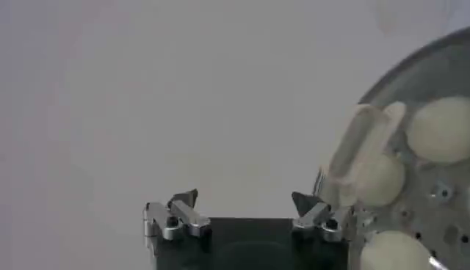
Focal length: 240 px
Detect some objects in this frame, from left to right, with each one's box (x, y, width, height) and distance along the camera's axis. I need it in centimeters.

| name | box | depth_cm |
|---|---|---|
| round transparent egg cooker | [315, 29, 155, 241] | 32.3 |
| white egg | [355, 154, 50, 53] | 31.3 |
| white egg | [406, 97, 64, 66] | 27.1 |

